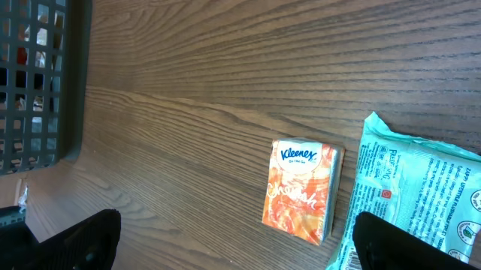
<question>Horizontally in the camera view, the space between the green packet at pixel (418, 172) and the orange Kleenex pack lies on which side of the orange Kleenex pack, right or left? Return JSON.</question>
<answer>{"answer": "right"}</answer>
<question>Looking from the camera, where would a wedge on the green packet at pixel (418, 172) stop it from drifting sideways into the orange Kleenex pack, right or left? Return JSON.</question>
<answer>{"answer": "left"}</answer>
